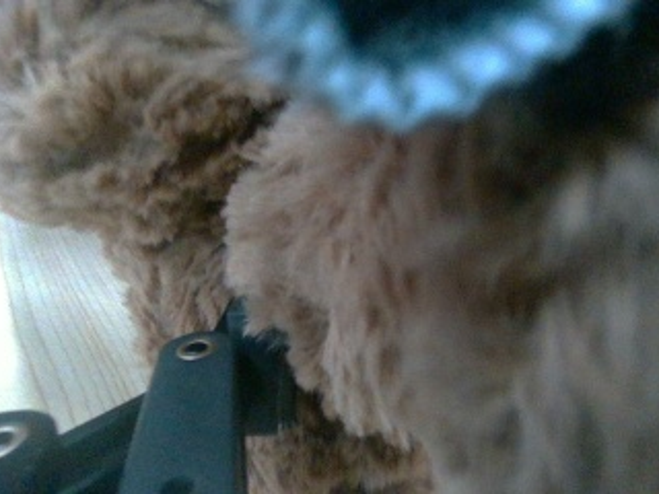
Is pixel (x=89, y=447) nearer than 50 mm to the camera or not?
a: No b: Yes
-> a
Which of pixel (x=116, y=336) or pixel (x=3, y=390) is the shorter distance from the camera?
a: pixel (x=116, y=336) b: pixel (x=3, y=390)
-> b
Distance from pixel (x=283, y=348) to pixel (x=93, y=447)?
a: 32 mm b: 67 mm
-> a
